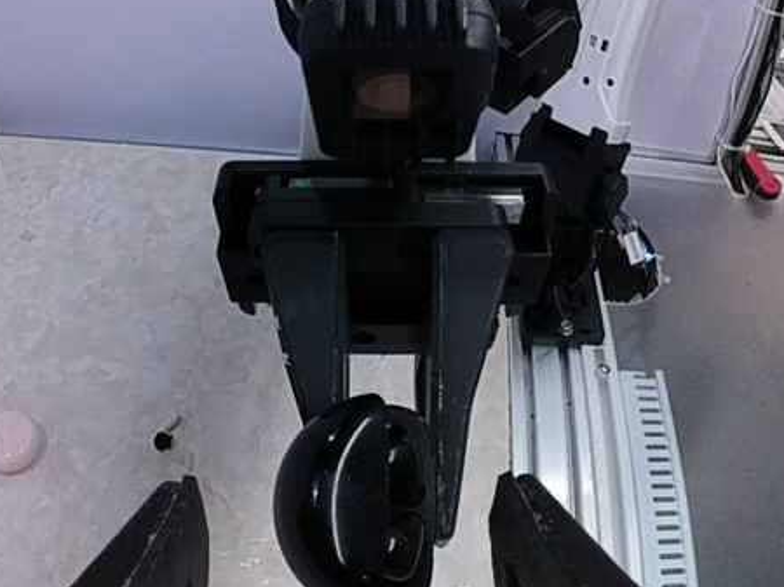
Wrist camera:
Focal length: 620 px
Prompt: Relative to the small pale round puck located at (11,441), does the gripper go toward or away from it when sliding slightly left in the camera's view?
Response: Toward

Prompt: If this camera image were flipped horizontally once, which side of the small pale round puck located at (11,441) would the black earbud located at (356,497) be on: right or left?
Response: Left

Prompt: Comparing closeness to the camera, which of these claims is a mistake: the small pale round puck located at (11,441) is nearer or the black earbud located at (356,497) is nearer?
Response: The small pale round puck is nearer

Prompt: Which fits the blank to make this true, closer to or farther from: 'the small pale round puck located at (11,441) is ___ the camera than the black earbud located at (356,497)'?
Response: Farther from

